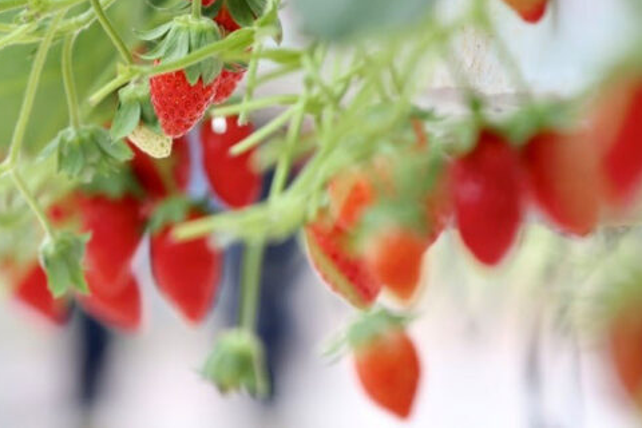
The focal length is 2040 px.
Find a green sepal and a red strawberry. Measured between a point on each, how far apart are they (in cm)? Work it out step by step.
Green sepal: pixel (185, 46), depth ≈ 61.0 cm
Red strawberry: pixel (629, 135), depth ≈ 57.5 cm
Difference in the image plane ≈ 12.8 cm
Depth difference = 61.0 - 57.5 = 3.5 cm
Straight-line distance = √(difference in the image plane² + depth difference²) = √(12.8² + 3.5²) = 13.3 cm
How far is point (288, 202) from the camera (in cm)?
76.8
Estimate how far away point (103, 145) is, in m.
0.661
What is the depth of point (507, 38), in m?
0.826
